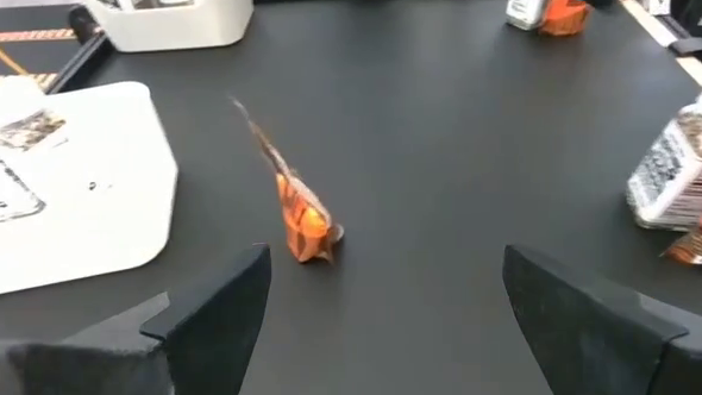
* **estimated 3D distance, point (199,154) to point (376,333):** 0.247 m
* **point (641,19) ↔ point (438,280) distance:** 0.465 m
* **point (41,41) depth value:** 2.358 m
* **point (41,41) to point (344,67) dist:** 2.808 m
